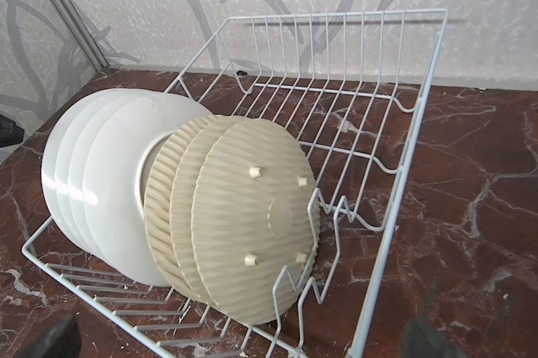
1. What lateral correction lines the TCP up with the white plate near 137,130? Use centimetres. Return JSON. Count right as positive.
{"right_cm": -10.0}
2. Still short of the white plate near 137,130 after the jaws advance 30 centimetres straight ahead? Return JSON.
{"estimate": false}
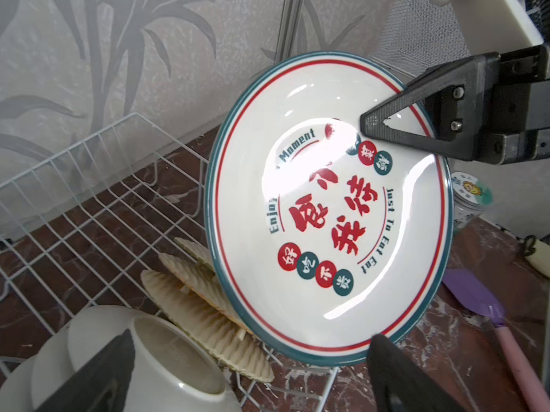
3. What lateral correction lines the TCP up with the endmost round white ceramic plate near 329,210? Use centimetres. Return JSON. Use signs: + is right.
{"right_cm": 6.0}
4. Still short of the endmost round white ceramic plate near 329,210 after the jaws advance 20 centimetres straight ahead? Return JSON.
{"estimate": false}
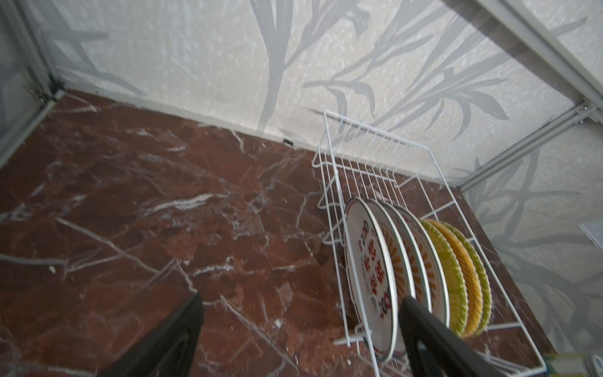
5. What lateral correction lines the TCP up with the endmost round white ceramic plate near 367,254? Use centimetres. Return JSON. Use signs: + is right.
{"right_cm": 9.5}
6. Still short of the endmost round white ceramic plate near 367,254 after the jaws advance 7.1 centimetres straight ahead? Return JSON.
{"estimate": true}
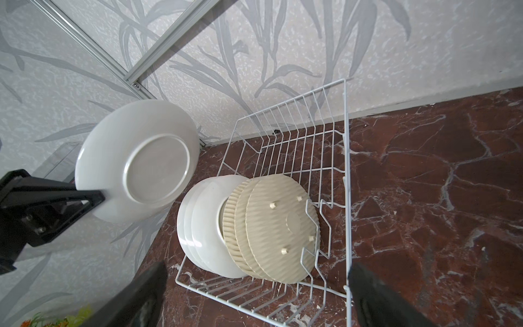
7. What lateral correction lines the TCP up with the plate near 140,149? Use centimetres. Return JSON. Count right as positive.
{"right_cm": -16.0}
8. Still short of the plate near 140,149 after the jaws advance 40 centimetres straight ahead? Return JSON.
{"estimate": false}
